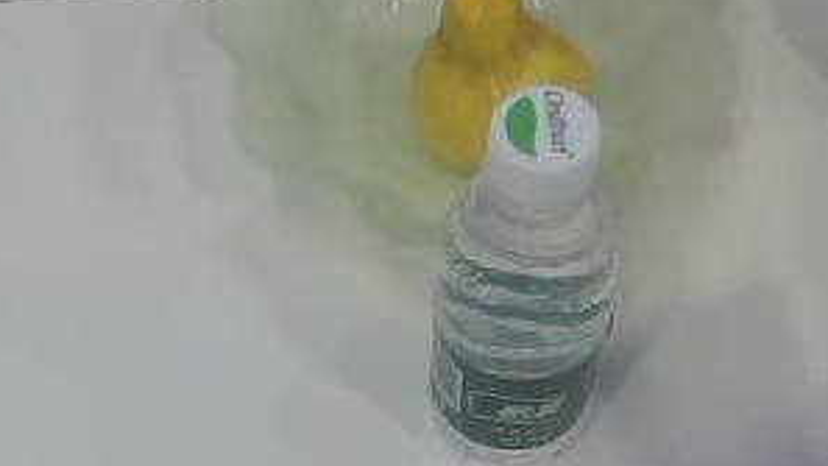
Q: Set the gripper width for the bottle: how wide is it?
A: 0.052 meters
Q: What distance is the bottle from the camera at?
A: 0.420 meters
Q: For this image, determine the depth of the pear.
A: 0.532 meters
